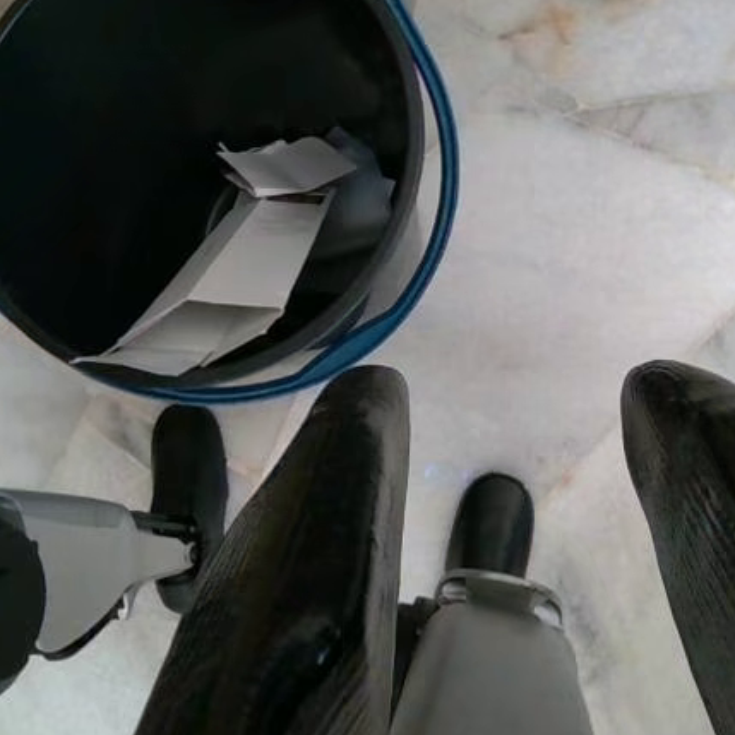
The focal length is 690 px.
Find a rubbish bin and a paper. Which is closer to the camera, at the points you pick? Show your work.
Rubbish bin: pixel (156, 50), depth ≈ 44.8 cm
Paper: pixel (309, 165), depth ≈ 58.7 cm
Depths: 44.8 < 58.7
Closer: rubbish bin
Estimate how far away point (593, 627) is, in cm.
60.1
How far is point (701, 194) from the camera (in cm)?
61.4
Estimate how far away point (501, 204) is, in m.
0.628
